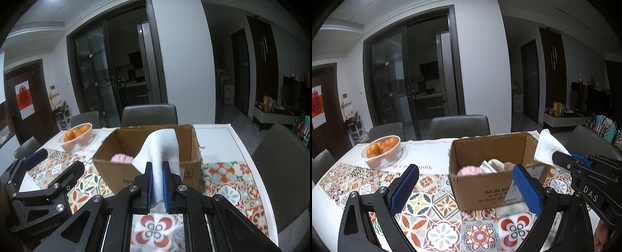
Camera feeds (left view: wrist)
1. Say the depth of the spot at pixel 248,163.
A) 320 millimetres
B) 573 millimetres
A
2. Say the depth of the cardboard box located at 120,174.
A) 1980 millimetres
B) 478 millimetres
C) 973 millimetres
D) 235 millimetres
D
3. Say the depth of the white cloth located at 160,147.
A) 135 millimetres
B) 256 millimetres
A
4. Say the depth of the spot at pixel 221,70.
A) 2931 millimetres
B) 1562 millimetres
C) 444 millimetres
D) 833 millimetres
A
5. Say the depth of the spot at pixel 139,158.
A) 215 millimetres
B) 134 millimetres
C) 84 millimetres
B
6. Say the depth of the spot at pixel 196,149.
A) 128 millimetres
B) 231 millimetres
B
